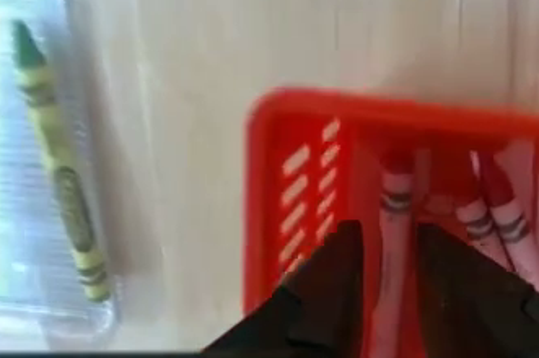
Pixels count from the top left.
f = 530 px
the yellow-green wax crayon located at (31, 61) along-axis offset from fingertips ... 6 cm
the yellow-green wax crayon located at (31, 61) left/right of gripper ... left
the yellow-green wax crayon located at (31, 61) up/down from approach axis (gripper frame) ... up by 3 cm
